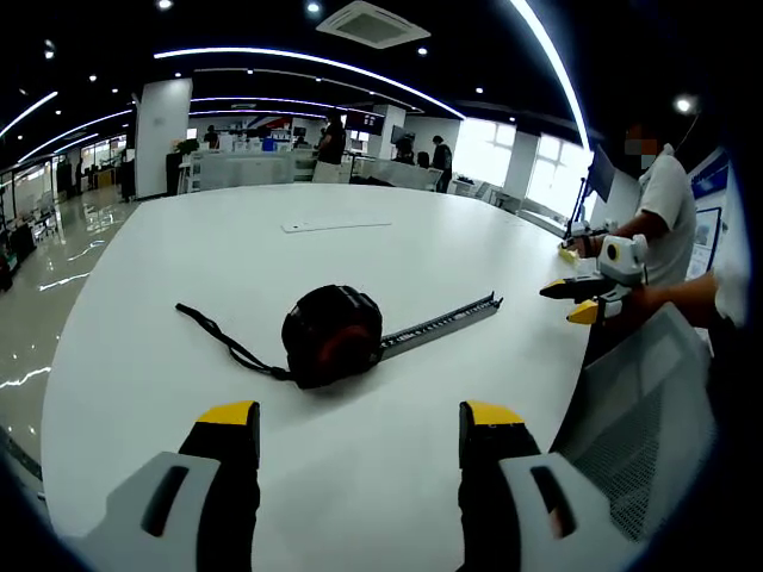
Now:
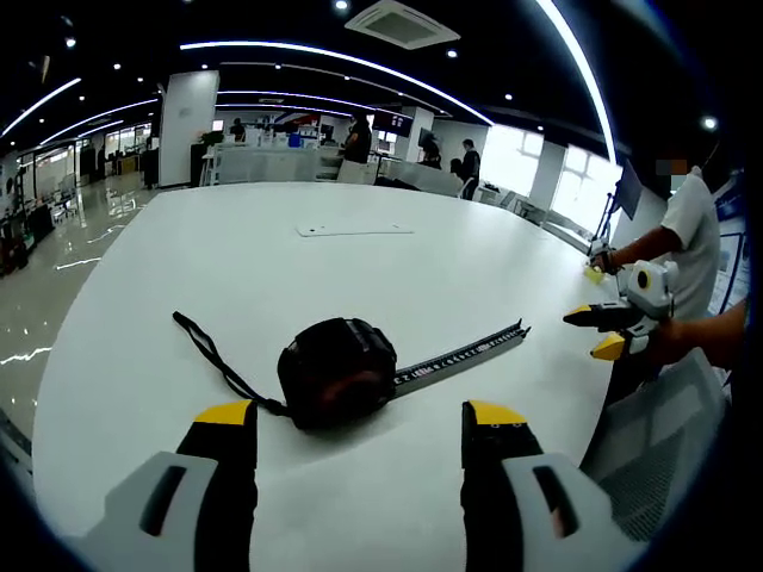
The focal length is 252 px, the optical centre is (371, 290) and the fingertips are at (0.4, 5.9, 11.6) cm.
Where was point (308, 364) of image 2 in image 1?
[309, 322]
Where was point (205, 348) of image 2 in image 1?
[209, 326]
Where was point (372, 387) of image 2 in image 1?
[363, 342]
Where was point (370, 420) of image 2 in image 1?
[362, 377]
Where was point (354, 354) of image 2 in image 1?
[347, 309]
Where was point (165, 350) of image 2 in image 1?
[169, 342]
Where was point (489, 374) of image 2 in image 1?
[468, 342]
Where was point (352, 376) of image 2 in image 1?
[345, 330]
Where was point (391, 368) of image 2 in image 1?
[378, 326]
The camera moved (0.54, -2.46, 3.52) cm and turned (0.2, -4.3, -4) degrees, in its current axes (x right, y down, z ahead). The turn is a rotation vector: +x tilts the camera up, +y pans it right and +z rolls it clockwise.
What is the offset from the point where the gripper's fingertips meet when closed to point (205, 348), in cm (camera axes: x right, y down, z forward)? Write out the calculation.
Same point in image 1: (209, 326)
Lens distortion: too large to triangulate
Depth ≈ 19.1 cm
Right of the camera ≈ -15.3 cm
Down from the camera ≈ 5.4 cm
Offset = (right, down, depth) - fingertips = (-15.3, 5.4, 19.1) - (0.4, 5.9, 11.6) = (-15.7, -0.5, 7.5) cm
Between the fingers? no
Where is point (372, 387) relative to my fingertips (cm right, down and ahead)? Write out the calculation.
Same point in image 1: (363, 342)
Lens distortion: too large to triangulate
Depth ≈ 17.3 cm
Right of the camera ≈ 0.1 cm
Down from the camera ≈ 7.1 cm
Offset = (right, down, depth) - fingertips = (0.1, 7.1, 17.3) - (0.4, 5.9, 11.6) = (-0.3, 1.2, 5.7) cm
Between the fingers? no
